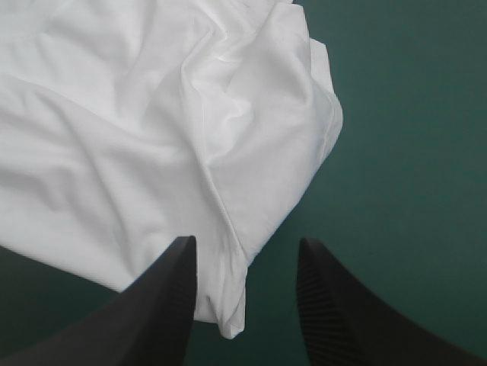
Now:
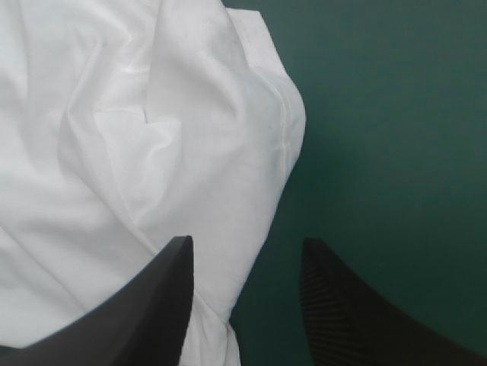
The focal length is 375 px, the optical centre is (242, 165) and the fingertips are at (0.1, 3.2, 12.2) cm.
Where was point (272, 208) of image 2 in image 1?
[308, 179]
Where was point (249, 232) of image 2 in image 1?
[289, 192]
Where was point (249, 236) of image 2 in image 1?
[289, 195]
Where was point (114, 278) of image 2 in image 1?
[161, 216]
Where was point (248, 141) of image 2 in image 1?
[308, 122]
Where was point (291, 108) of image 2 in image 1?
[336, 114]
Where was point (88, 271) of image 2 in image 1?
[142, 203]
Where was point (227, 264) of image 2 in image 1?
[265, 214]
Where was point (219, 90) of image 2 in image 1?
[297, 81]
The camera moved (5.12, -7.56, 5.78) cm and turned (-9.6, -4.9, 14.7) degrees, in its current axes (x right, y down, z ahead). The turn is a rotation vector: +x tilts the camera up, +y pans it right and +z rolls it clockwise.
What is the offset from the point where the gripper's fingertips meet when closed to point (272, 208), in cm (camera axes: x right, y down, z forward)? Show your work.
Same point in image 1: (308, 179)
Lens distortion: small
With the camera's turn undone = (308, 179) rotated by (9.6, 4.9, -14.7) degrees = (336, 94)
Shift in y = 94 - 208 = -114 px
Pixels from centre = 94 - 165 = -71 px
Depth = (focal length * move down - pixels from centre * move ahead) / shift = (375 * (-7.56) - (-71) * 5.78) / (-114) = (-2835 - (-410.38)) / (-114) = -2424.62 / (-114) = 21.3 cm
Right of the camera = (x - centre x) * depth / focal length = (272 - 242) * 21.3 / 375 = 1.7 cm
Down from the camera = (y - centre y) * depth / focal length = (208 - 165) * 21.3 / 375 = 2.4 cm
Offset = (right, down, depth) - fingertips = (1.7, 2.4, 21.3) - (0.1, 3.2, 12.2) = (1.6, -0.8, 9.1) cm
Would closing now pinch that exact spot? no
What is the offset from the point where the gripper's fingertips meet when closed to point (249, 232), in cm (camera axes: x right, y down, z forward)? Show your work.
Same point in image 1: (289, 192)
Lens distortion: small
With the camera's turn undone = (289, 192) rotated by (9.6, 4.9, -14.7) degrees = (319, 112)
Shift in y = 112 - 232 = -120 px
Pixels from centre = 112 - 165 = -53 px
Depth = (focal length * move down - pixels from centre * move ahead) / shift = (375 * (-7.56) - (-53) * 5.78) / (-120) = (-2835 - (-306.34)) / (-120) = -2528.66 / (-120) = 21.1 cm
Right of the camera = (x - centre x) * depth / focal length = (249 - 242) * 21.1 / 375 = 0.4 cm
Down from the camera = (y - centre y) * depth / focal length = (232 - 165) * 21.1 / 375 = 3.8 cm
Offset = (right, down, depth) - fingertips = (0.4, 3.8, 21.1) - (0.1, 3.2, 12.2) = (0.3, 0.6, 8.9) cm
Would closing now pinch that exact spot? no
